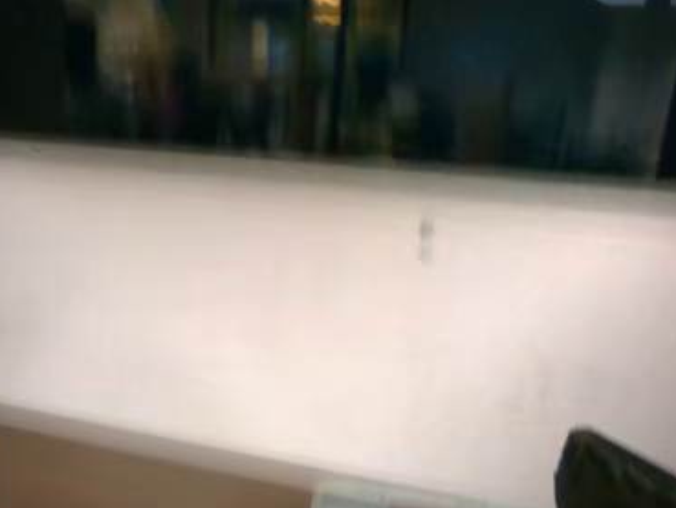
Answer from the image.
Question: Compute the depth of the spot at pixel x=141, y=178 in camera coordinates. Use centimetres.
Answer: 73.2

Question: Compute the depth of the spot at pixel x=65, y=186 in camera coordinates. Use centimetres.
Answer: 75.1

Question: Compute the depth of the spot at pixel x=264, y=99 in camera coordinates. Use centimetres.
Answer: 68.8

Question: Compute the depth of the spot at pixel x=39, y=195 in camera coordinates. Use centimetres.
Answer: 76.0

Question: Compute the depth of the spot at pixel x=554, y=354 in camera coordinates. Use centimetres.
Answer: 71.2

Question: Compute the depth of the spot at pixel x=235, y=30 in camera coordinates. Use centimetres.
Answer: 67.3

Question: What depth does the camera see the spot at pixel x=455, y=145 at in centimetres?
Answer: 67.1

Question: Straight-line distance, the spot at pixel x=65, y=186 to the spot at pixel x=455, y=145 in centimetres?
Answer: 49.7

